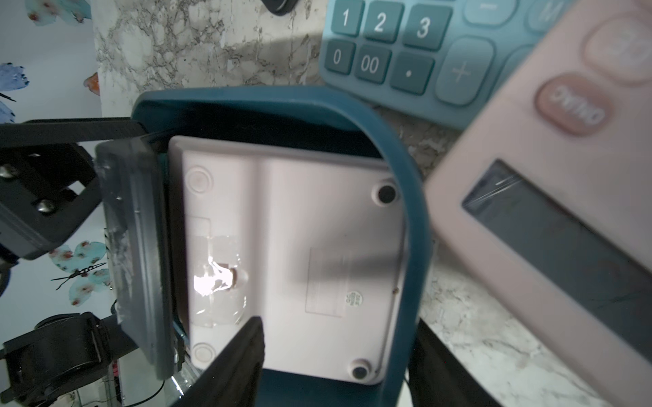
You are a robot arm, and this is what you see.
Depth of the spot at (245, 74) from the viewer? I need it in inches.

7.6 inches

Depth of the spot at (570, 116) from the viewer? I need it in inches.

2.5 inches

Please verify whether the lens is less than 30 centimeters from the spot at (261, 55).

Yep

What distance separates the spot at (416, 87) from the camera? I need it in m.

0.100 meters

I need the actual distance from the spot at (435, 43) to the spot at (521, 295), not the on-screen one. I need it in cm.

9.1 centimeters

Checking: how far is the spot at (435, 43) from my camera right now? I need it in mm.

93 millimeters

